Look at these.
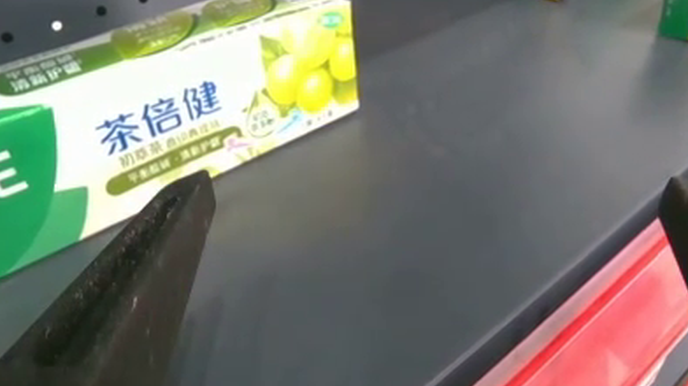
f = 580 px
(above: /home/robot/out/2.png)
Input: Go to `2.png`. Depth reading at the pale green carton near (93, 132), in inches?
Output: The pale green carton near (93, 132) sits about 7.9 inches away.
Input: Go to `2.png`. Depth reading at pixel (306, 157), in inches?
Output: That's 9.6 inches.
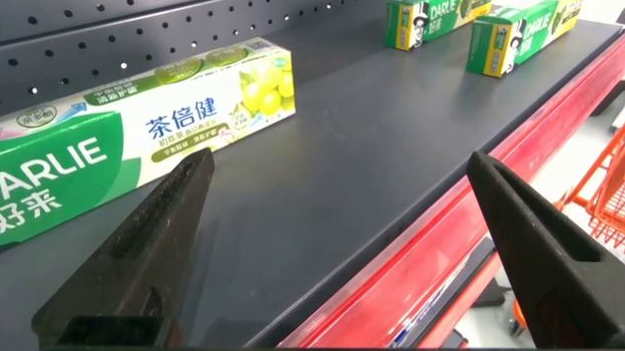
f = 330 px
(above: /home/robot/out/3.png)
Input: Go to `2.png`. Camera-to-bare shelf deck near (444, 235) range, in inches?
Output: 7.9 inches, roughly.
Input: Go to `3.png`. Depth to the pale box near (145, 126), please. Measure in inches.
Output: Somewhere near 7.6 inches.
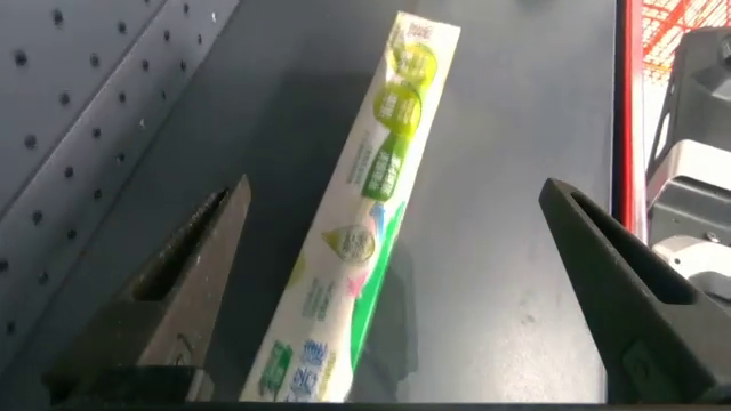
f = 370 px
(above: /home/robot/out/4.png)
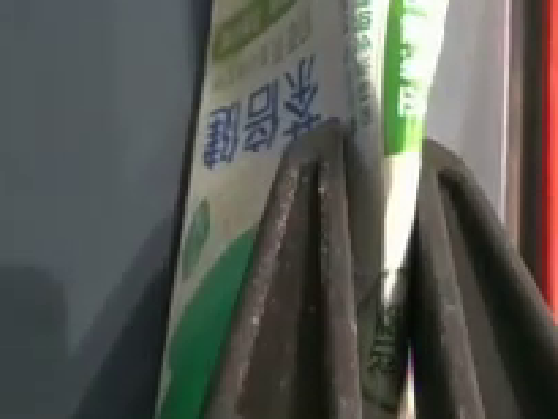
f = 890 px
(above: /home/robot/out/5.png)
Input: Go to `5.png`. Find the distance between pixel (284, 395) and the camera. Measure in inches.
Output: That's 3.4 inches.
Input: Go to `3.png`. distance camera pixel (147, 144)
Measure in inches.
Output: It's roughly 7.8 inches from the lens.
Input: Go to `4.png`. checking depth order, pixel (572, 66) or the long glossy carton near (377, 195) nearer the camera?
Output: The long glossy carton near (377, 195) is the nearer one.
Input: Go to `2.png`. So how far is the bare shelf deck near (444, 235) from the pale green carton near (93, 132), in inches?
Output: Close to 4.9 inches.
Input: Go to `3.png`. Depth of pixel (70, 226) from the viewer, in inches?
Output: I'd estimate 7.3 inches.
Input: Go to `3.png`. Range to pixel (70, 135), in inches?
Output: I'd estimate 6.7 inches.
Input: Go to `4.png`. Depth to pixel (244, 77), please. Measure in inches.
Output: About 10.1 inches.
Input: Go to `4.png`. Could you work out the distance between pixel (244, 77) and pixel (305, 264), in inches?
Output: Best guess: 6.5 inches.
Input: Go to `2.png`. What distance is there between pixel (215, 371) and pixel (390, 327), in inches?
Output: About 2.1 inches, straight-line.
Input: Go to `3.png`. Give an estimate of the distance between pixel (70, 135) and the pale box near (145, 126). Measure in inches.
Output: Roughly 1.4 inches.
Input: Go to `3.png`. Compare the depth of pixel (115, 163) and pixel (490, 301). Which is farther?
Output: Looks like pixel (490, 301).
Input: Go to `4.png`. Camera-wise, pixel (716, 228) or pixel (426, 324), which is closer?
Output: Pixel (426, 324) is closer to the camera.
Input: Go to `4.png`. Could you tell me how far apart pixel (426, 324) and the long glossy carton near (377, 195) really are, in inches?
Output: Just about 3.1 inches.
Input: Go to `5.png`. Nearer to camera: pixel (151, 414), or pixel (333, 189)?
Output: Pixel (333, 189), it seems.
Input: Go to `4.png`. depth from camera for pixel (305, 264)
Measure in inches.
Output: About 6.1 inches.
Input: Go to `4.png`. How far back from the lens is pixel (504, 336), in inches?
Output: Roughly 7.8 inches from the viewpoint.
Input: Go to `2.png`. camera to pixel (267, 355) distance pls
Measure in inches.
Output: About 6.7 inches.
